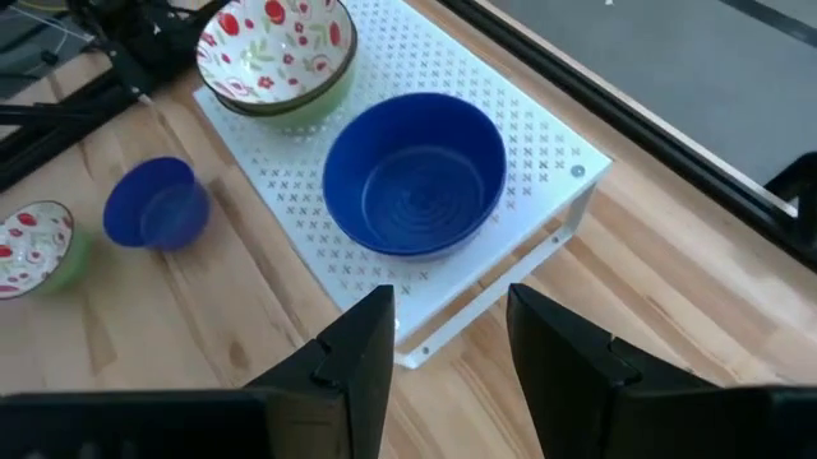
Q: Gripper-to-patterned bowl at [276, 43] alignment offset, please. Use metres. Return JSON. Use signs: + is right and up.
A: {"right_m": -0.13, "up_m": 0.08}
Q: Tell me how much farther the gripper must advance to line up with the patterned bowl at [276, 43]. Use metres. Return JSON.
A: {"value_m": 0.29}
